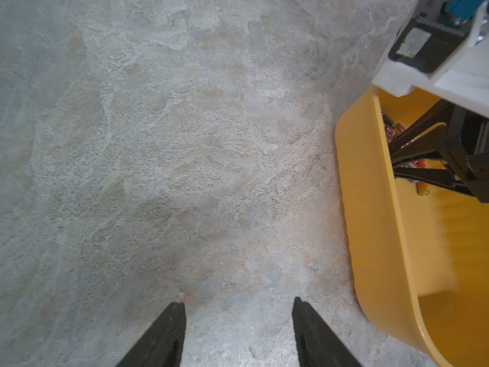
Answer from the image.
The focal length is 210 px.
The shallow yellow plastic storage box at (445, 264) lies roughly 274mm from the fingertips.
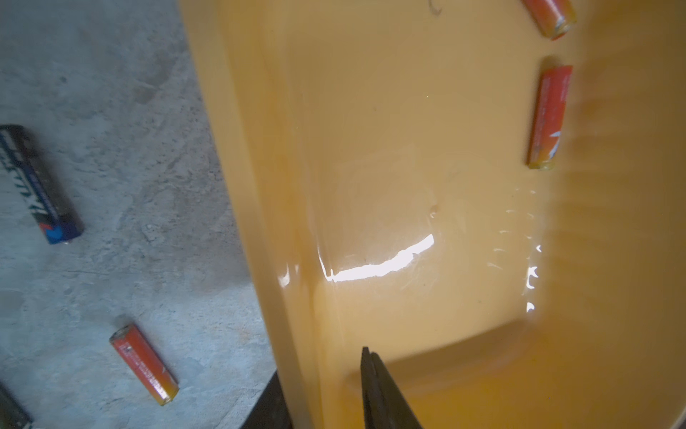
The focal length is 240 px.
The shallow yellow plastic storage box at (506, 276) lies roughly 114mm from the fingertips.
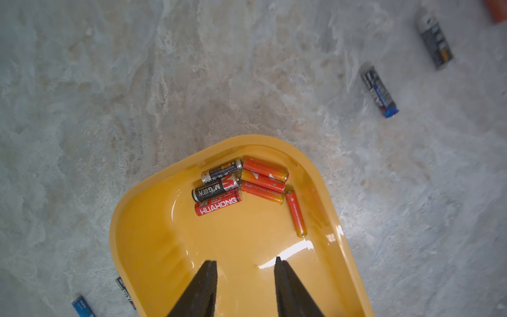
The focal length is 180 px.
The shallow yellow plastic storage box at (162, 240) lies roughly 115mm from the fingertips.
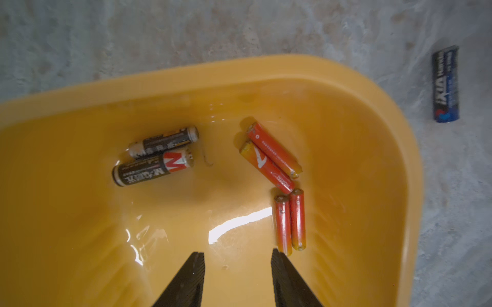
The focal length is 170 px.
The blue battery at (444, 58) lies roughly 165mm from the fingertips.
